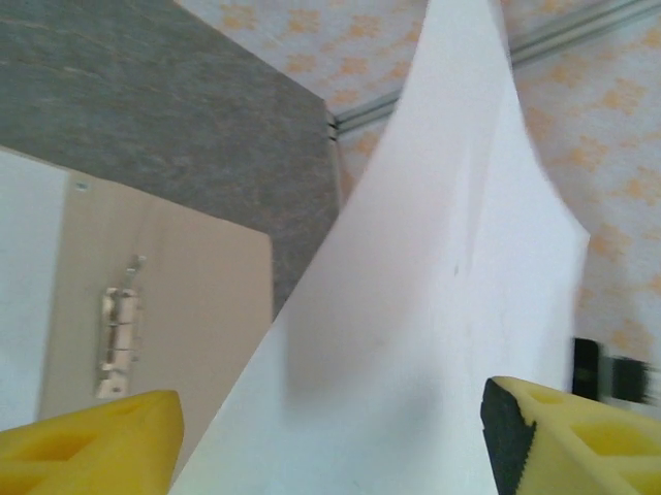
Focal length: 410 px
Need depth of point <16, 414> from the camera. roughly 12.0 in
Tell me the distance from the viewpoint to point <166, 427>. roughly 3.4 in
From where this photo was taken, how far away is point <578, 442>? roughly 2.4 in
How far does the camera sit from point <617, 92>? roughly 23.7 in
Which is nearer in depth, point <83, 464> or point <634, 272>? point <83, 464>
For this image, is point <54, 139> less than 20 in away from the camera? yes
